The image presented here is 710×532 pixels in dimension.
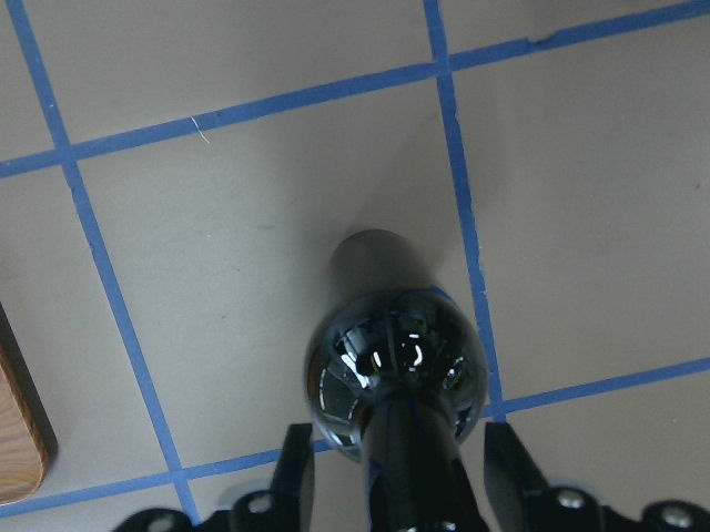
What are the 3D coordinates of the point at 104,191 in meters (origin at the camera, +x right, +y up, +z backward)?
(-0.163, 0.047, -0.328)

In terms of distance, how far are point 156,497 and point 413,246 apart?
0.268m

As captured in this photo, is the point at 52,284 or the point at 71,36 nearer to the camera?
the point at 71,36

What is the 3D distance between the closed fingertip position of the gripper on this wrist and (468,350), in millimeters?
50

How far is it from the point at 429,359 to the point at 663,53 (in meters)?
0.267

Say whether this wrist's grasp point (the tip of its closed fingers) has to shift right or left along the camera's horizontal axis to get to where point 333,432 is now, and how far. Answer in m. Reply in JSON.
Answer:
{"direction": "left", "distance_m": 0.022}

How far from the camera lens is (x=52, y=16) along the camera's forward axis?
302 mm

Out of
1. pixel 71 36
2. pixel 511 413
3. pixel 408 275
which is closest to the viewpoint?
pixel 408 275

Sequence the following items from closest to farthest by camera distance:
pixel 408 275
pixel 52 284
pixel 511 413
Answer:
pixel 408 275 < pixel 52 284 < pixel 511 413

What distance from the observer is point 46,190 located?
32.7 centimetres

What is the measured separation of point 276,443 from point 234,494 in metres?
0.054

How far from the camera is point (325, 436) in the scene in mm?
194

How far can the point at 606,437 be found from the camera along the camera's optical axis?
14.95 inches

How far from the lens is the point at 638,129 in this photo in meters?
0.325

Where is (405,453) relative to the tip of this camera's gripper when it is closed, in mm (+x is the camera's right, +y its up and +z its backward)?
(0, 10, 29)

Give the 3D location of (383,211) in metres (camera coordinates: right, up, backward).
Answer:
(0.015, 0.035, -0.335)

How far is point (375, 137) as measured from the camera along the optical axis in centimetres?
32.3

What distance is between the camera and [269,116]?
1.045 ft

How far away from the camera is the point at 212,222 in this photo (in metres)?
0.334

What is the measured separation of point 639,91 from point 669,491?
299 mm

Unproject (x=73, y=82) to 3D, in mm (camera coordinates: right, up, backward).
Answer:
(-174, 111, -311)

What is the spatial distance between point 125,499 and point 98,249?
0.192m

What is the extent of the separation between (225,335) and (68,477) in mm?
166

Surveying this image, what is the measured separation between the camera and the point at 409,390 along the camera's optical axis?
0.541 ft

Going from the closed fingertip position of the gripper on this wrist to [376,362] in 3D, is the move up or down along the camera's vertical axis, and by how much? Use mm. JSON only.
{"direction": "up", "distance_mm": 25}

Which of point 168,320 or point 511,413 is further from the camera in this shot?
point 511,413

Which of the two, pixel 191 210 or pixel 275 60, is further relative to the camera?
pixel 191 210
